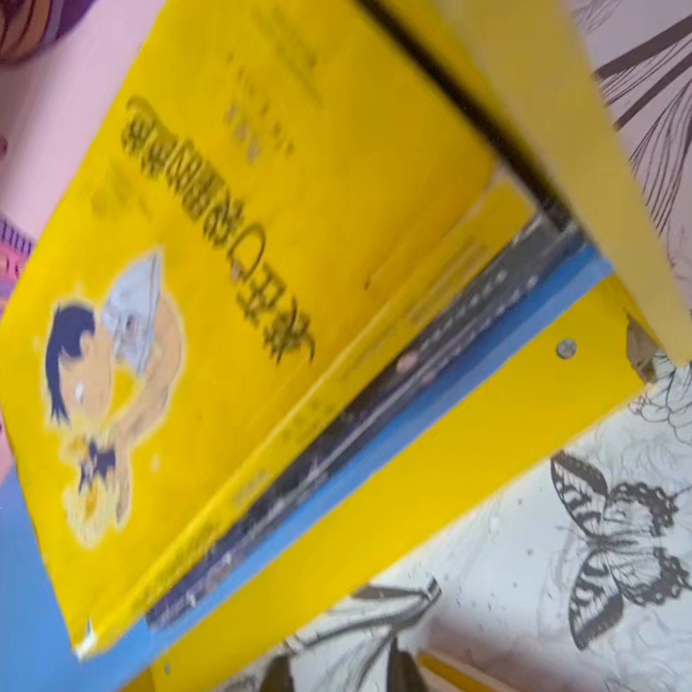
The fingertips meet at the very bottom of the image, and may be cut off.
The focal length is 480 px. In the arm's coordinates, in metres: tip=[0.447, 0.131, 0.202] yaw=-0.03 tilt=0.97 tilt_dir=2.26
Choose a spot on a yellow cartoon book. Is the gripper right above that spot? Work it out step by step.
Yellow cartoon book: at (290, 201)
Where the gripper would land: (605, 583)
Error right in the image ≈ -0.011 m
Error up in the image ≈ 0.104 m
Image right, in the arm's axes = (cos(yaw), sin(yaw)) = (cos(-0.03), sin(-0.03)) = (1.000, -0.030)
Image up, in the arm's axes = (-sin(yaw), cos(yaw)) = (0.030, 1.000)
Move = error right × image right + error up × image up = -0.011 × (1.000, -0.030) + 0.104 × (0.030, 1.000) = (-0.008, 0.104) m
New position = tip + move = (0.447, 0.131) + (-0.008, 0.104) = (0.439, 0.235) m
Distance to move = √((-0.008)² + 0.104²) = 0.104 m
Lined up (within 0.02 m)? 0.104 ≥ 0.02, so no
